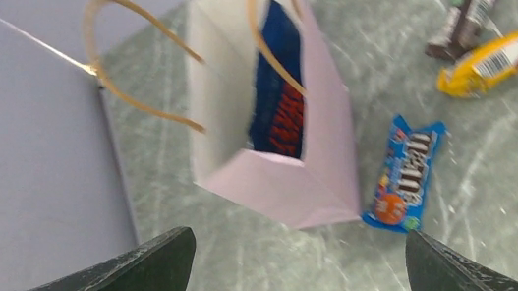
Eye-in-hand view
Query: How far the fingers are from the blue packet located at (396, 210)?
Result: roughly 25.6 cm
